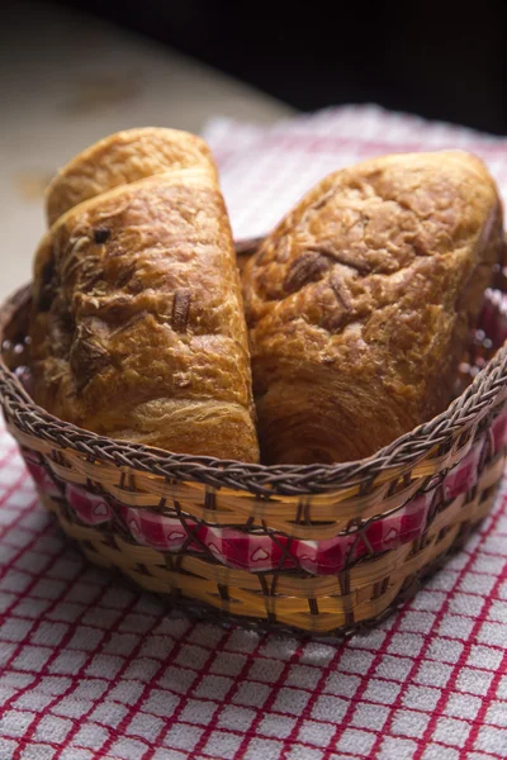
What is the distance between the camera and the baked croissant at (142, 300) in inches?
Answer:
around 19.2 inches
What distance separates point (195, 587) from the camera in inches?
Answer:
around 19.3 inches
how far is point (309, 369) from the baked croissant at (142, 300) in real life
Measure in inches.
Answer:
around 2.3 inches
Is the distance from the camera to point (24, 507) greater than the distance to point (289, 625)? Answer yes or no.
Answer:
yes
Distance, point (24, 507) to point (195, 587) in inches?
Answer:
around 4.0 inches
